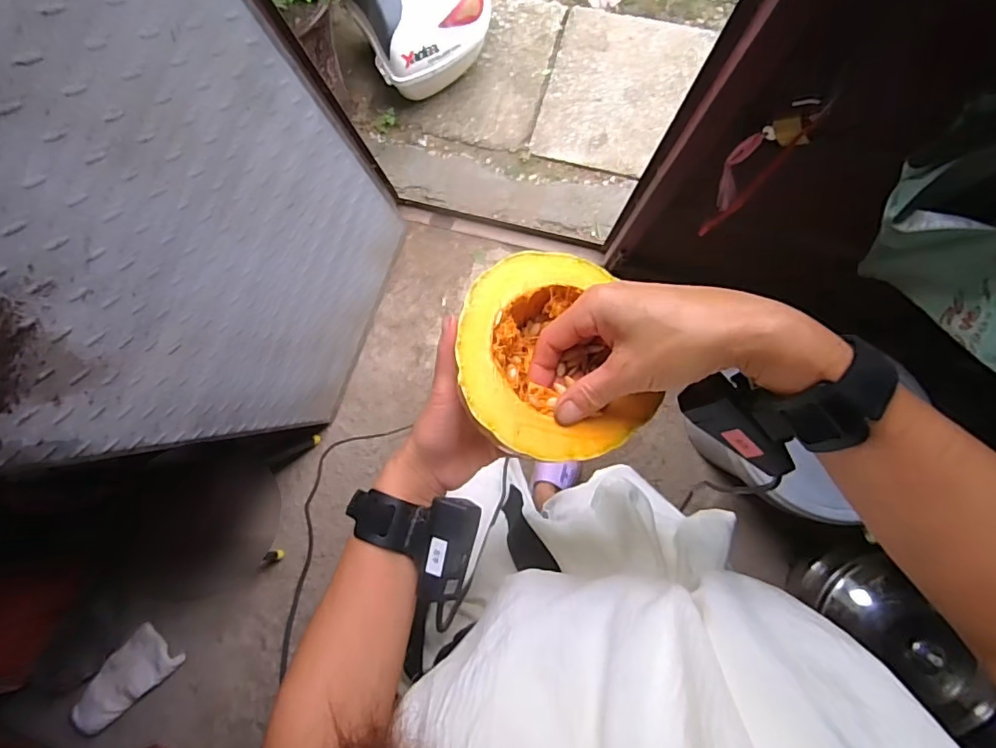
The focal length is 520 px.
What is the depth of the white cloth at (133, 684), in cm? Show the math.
Edge pixels: (76, 729), (165, 640)
True size ≈ 33.1 cm
Size in pixels = sqrt((165 - 76)^2 + (729 - 640)^2) = 126 px
Distance from the camera = focal length * true size / size in pixels = 520 * 33.1 / 126 = 136.6 cm
